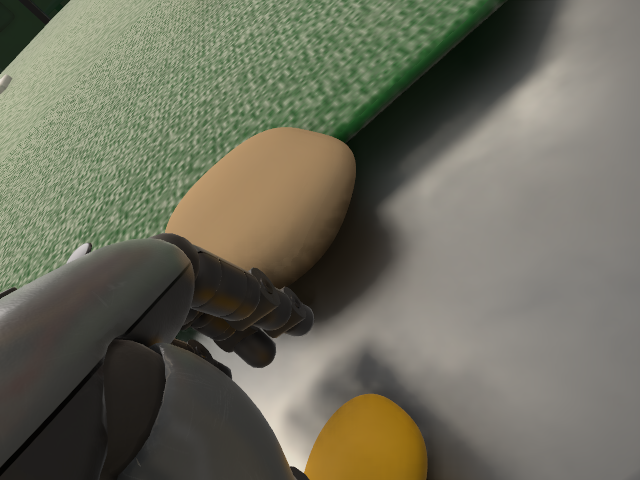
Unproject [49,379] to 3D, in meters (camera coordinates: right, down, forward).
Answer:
(-0.038, 0.019, 0.065)

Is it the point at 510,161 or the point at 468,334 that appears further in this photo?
the point at 510,161

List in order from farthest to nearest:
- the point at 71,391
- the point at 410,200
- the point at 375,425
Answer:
the point at 410,200 → the point at 375,425 → the point at 71,391

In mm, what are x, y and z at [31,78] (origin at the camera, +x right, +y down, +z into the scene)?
(-902, -505, 1475)

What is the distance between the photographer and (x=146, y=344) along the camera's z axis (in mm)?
94

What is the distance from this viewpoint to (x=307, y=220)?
9.09 inches

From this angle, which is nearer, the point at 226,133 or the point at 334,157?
the point at 334,157

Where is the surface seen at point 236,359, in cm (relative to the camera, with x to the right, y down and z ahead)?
(-4.8, 6.8, 26.8)

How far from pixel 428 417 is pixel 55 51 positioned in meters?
1.75

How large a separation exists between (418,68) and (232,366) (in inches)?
7.97

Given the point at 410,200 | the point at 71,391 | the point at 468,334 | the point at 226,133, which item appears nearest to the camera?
the point at 71,391

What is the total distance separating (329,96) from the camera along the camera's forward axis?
309 millimetres

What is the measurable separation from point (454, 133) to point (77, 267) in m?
0.23

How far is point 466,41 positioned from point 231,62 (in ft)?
0.78

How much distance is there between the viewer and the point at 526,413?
0.549ft

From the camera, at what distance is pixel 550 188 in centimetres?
21.4

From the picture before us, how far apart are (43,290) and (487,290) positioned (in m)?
0.17

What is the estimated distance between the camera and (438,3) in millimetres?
296

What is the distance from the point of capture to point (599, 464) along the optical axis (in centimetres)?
14.7

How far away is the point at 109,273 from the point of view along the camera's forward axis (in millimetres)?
96

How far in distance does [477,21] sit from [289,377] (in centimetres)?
22.5

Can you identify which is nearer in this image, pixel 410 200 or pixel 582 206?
pixel 582 206

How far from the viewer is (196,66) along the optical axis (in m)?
0.52
